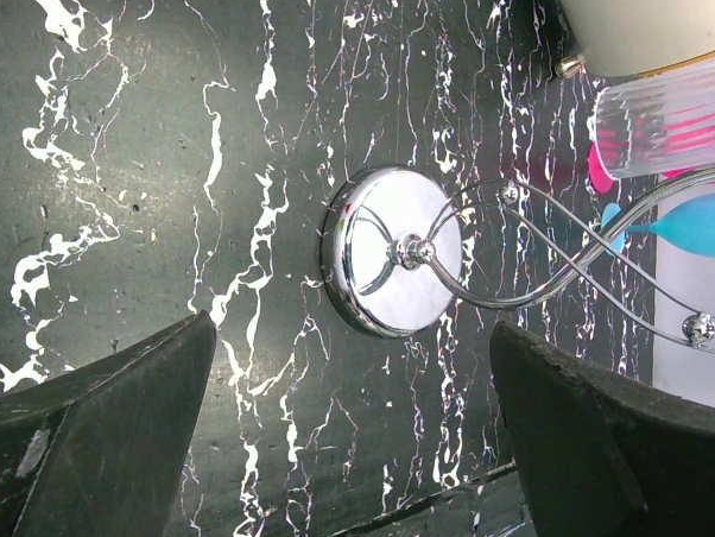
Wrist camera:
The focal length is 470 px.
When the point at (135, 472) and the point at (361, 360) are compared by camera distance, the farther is the point at (361, 360).
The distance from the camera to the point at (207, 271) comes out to 30 cm.
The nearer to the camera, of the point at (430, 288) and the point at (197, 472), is the point at (197, 472).
